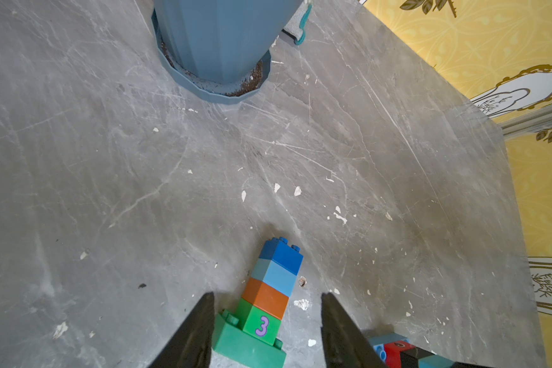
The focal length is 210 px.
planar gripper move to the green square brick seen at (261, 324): 0.3 cm to the left / 9.0 cm down.
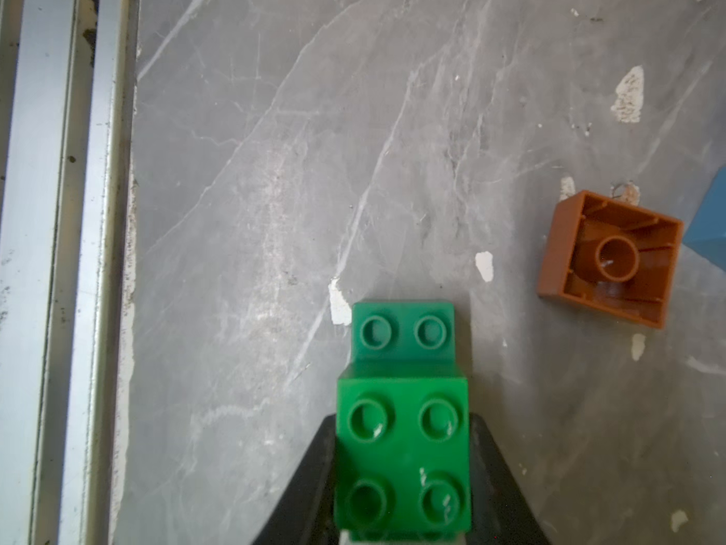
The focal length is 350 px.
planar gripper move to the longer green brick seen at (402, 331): 0.1 cm to the right / 1.6 cm up.
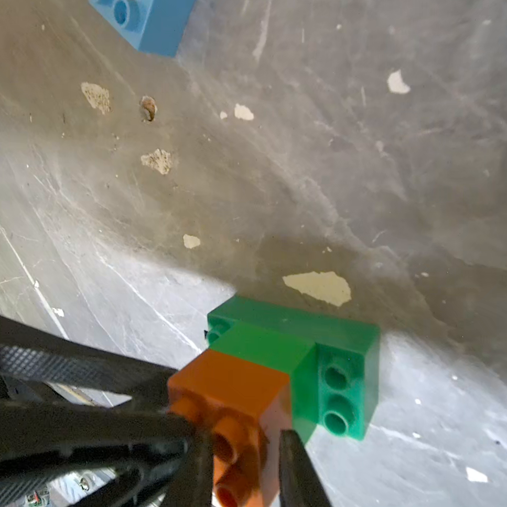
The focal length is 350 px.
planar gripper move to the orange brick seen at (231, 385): 0.3 cm to the left / 1.2 cm up.
